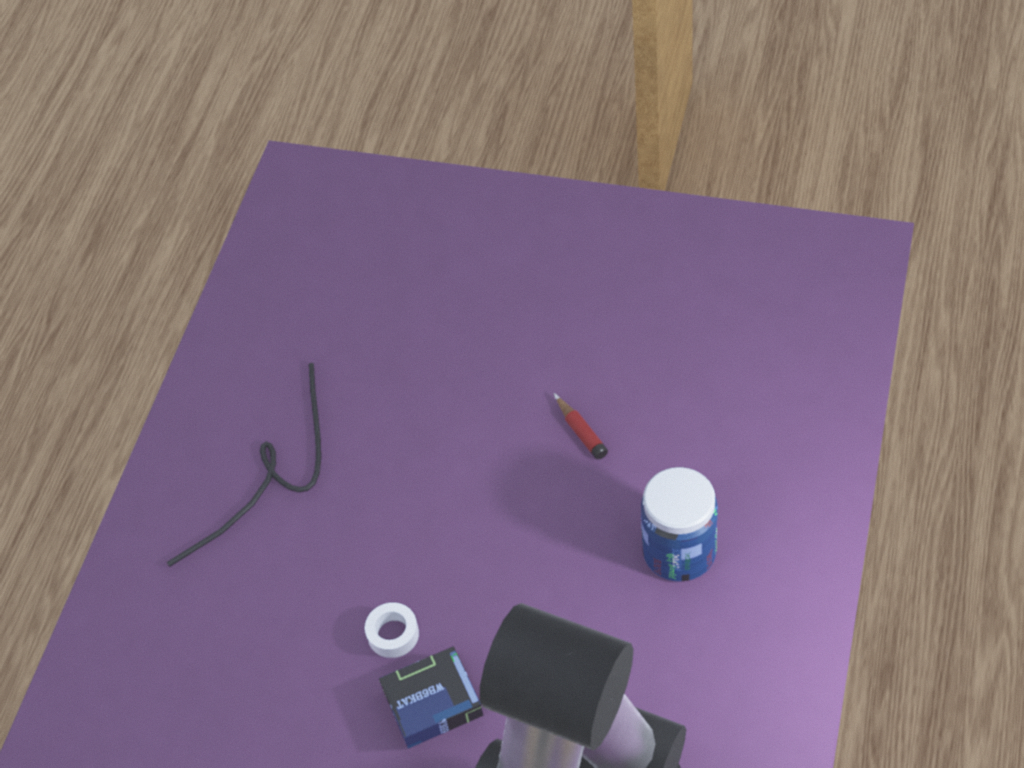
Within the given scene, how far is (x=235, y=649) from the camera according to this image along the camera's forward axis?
172.4 centimetres

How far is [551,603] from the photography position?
1.72 m

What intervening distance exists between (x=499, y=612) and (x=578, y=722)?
585mm

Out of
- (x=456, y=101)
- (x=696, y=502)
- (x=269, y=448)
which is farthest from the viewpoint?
(x=456, y=101)

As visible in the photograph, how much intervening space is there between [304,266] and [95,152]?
152.9 cm

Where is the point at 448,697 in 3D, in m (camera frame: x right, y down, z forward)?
(-0.061, 0.302, 1.644)

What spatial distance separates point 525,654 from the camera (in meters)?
1.15

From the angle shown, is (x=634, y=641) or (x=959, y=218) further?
(x=959, y=218)

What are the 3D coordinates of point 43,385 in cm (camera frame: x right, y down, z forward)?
(-83.9, 0.3, 306.0)

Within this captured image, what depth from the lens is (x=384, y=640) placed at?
1.70 m

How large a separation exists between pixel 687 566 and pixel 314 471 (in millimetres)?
420

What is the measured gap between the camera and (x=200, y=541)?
1.79 m

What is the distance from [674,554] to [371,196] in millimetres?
644

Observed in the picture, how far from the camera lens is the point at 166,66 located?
3.51 meters

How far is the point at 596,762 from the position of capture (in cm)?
137.8

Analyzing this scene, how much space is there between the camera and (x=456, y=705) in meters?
1.64

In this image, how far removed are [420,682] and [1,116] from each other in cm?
220.9

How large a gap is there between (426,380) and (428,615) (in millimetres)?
293

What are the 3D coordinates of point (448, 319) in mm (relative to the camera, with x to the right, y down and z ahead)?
(-72, -73, 1946)

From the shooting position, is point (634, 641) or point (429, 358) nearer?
point (634, 641)

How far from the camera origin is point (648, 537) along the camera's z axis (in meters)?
1.68

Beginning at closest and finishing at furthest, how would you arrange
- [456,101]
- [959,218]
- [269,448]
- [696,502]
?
[696,502] < [269,448] < [959,218] < [456,101]

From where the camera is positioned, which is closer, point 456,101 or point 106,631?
point 106,631
